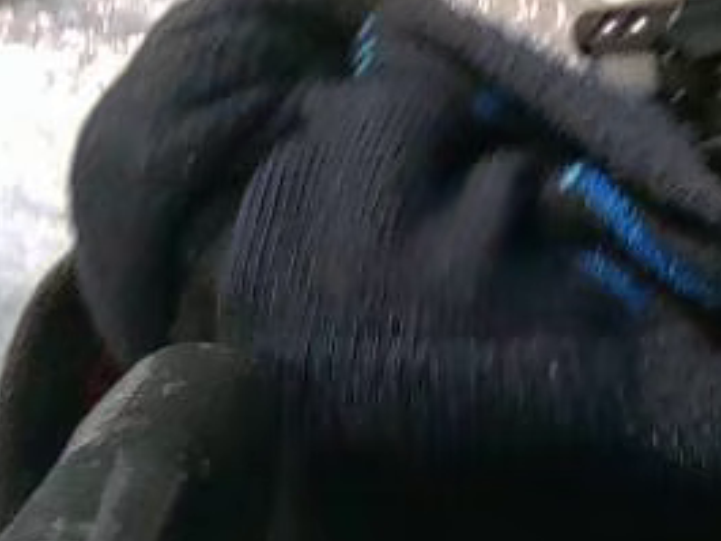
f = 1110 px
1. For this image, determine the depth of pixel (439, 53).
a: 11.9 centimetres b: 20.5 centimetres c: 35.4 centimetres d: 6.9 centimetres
a
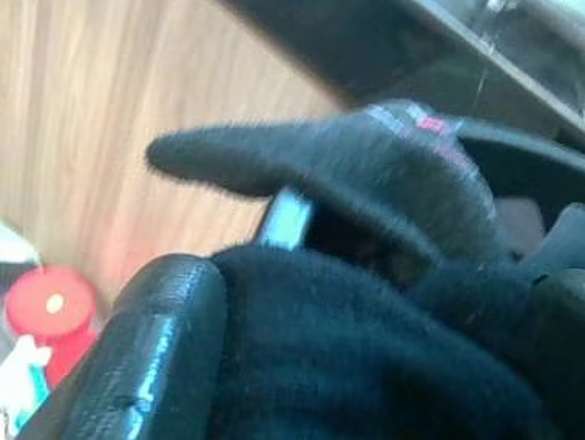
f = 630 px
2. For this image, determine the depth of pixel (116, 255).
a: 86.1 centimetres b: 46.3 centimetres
a
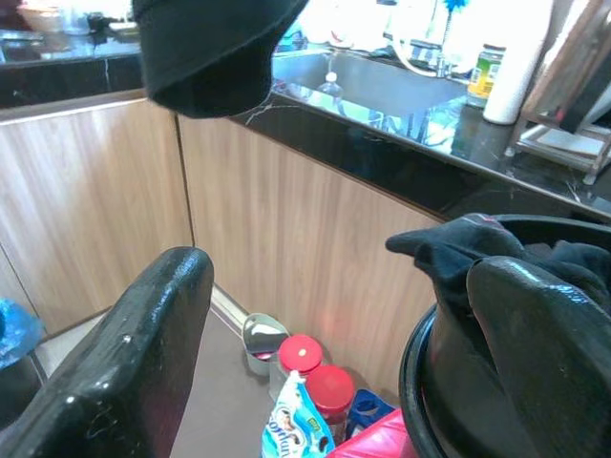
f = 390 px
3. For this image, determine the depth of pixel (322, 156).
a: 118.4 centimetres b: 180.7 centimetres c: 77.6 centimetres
c
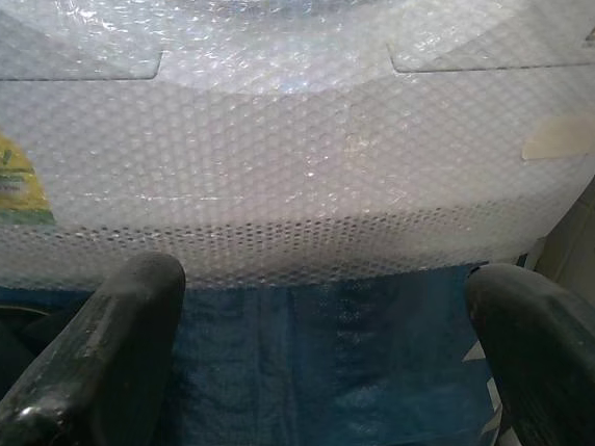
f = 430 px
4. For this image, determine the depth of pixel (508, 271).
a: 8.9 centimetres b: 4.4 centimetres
a
